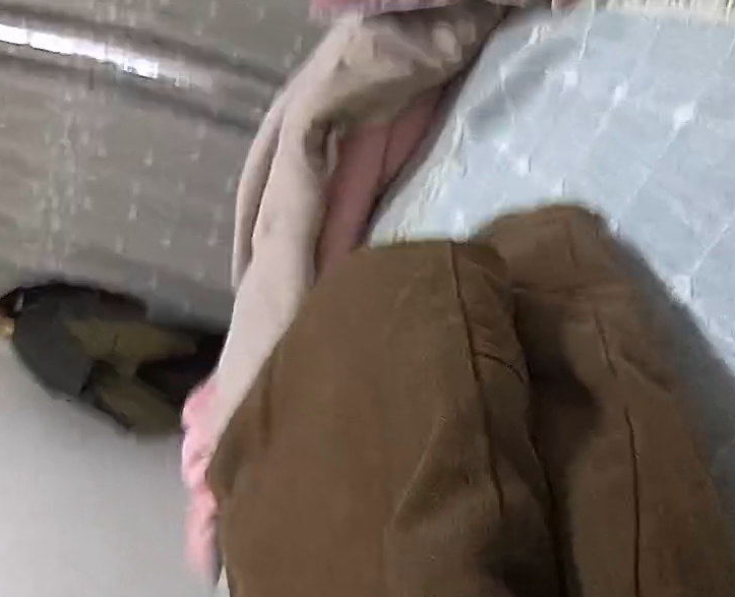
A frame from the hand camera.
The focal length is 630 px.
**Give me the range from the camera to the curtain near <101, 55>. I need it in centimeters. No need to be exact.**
Roughly 225 centimeters.

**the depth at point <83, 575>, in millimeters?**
Somewhere near 1813 millimeters.

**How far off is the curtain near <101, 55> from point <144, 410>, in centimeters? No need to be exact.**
Around 144 centimeters, point to point.

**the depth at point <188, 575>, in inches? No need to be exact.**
77 inches, roughly.

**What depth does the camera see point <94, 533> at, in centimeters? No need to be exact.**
198 centimeters.

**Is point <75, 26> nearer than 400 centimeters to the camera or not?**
Yep

